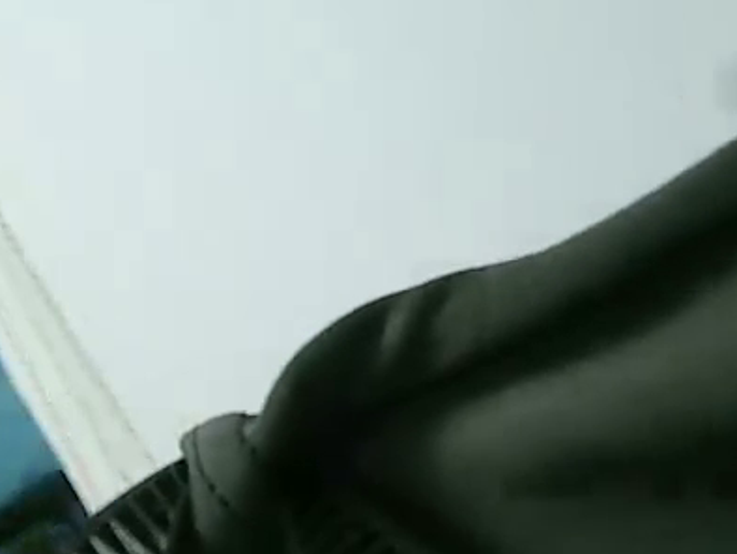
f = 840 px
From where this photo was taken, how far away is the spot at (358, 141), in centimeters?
It's 64.1 centimeters away.

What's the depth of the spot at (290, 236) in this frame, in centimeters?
Maybe 64.6 centimeters.

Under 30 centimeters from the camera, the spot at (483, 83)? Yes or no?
No

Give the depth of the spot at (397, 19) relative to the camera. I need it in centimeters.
Somewhere near 64.0 centimeters.

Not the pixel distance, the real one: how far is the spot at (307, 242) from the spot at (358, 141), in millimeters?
They're about 84 millimeters apart.

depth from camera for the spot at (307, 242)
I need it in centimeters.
It's about 64.4 centimeters away.

